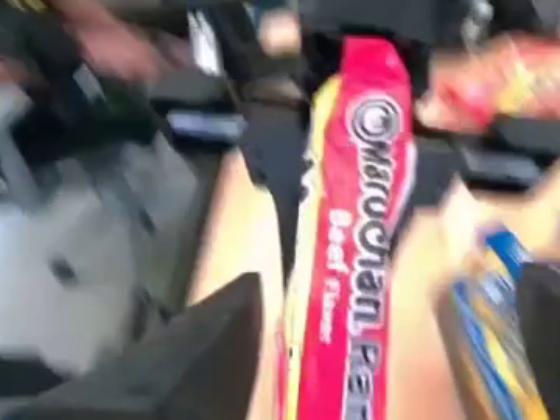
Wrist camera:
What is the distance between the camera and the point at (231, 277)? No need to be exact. That's 0.48 m.
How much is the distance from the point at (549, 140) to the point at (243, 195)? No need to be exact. ~0.39 m
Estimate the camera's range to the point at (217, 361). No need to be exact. The depth is 0.08 m.
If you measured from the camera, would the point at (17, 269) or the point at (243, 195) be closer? That's the point at (243, 195).
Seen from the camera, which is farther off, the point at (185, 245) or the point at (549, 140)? I'd go with the point at (185, 245).
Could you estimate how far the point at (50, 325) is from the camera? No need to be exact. The point at (50, 325) sits about 1.61 m away.
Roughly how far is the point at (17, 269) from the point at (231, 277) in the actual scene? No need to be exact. About 1.62 m.
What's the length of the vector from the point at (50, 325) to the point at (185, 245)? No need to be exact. 1.28 m
